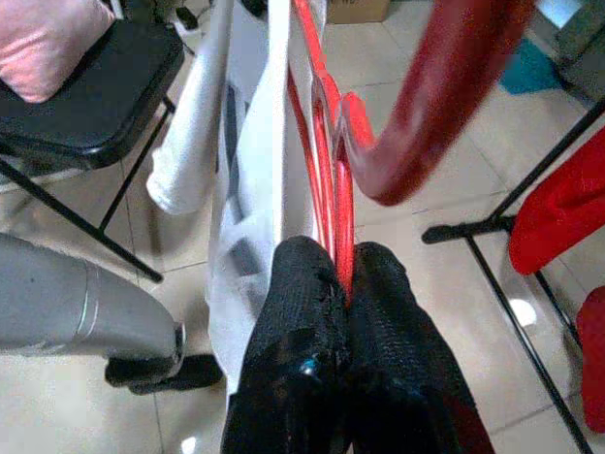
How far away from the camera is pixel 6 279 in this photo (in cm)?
29.3

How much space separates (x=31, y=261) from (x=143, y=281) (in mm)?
626

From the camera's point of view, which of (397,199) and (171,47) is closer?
(397,199)

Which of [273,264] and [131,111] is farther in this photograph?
[131,111]

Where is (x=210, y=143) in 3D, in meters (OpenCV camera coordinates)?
(-0.077, -0.070, 0.323)

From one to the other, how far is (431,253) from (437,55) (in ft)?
3.300

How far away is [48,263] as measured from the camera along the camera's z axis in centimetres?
33.6

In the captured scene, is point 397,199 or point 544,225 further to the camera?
point 544,225

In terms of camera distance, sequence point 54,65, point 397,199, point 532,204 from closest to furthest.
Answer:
point 397,199
point 54,65
point 532,204

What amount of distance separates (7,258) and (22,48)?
465 mm

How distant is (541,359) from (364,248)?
102.8 cm

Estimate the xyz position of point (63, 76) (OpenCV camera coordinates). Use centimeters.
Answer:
(-41.9, -26.4, 66.9)

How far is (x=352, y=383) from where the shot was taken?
0.061 m

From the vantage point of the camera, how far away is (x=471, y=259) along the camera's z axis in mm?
1031

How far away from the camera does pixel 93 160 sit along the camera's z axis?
25.09 inches

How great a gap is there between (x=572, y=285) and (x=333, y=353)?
1.204 meters

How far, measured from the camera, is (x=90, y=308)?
0.364 metres

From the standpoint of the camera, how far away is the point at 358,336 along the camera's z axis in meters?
0.064

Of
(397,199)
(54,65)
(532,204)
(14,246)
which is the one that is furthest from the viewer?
(532,204)

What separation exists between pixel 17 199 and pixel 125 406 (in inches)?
26.16

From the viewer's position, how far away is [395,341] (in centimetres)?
6.1

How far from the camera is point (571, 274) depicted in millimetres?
1041

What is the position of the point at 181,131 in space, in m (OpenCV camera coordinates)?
(-0.097, -0.077, 0.310)
